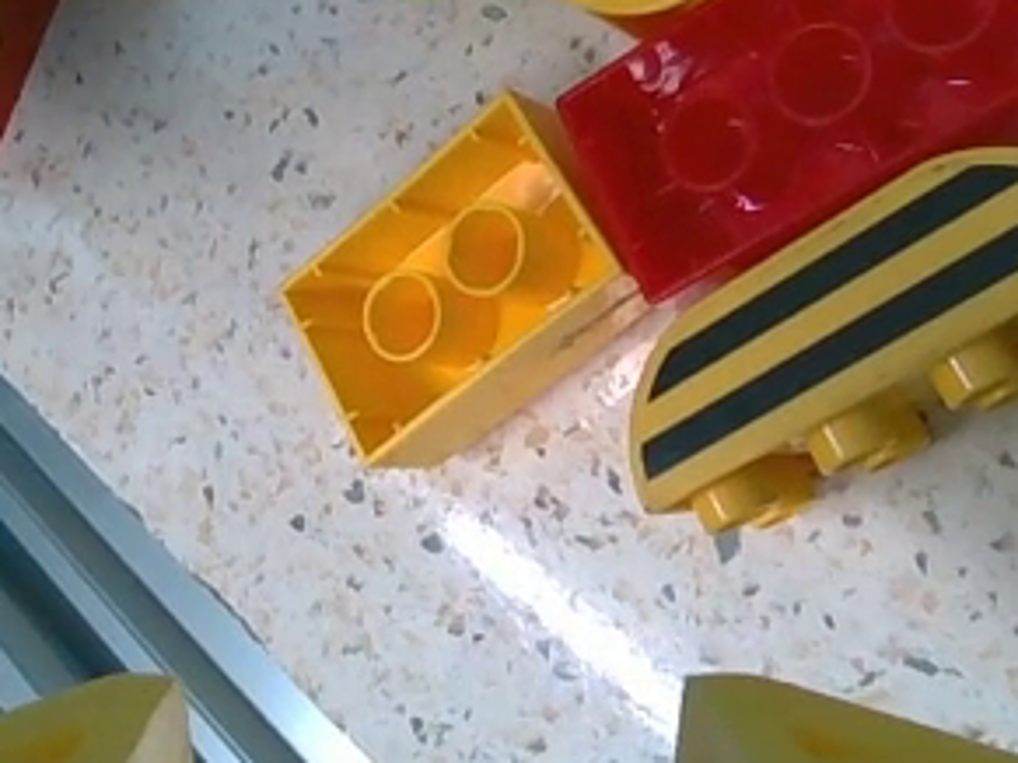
Operator: If you measured from the camera, would the yellow square brick located at (460, 309) or the red brick located at (844, 99) be closer?
A) the yellow square brick
B) the red brick
Robot: B)
Operator: Can I get the width of the yellow square brick located at (460, 309)?
A) 7.7 centimetres
B) 4.5 centimetres
Robot: B)
Operator: What's the length of the vector from the yellow square brick located at (460, 309) to the red brick located at (844, 99)?
A) 12.2 centimetres
B) 5.9 centimetres
Robot: B)
